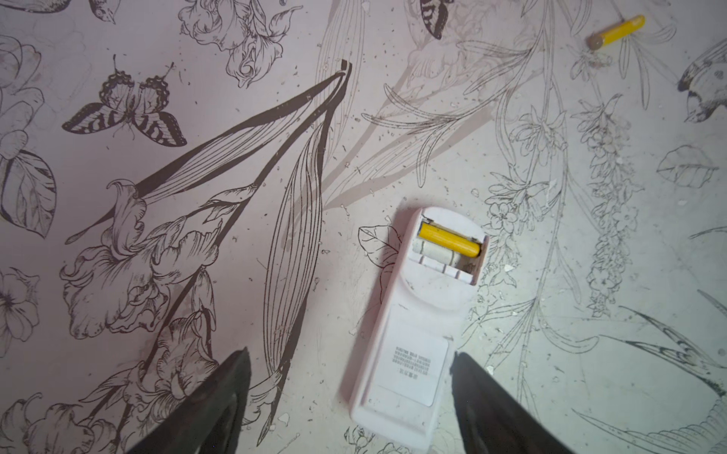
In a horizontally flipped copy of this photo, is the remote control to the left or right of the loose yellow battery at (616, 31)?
Right
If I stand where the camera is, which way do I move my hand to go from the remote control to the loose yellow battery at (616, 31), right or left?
Right
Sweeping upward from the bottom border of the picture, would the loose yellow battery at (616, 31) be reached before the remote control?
No
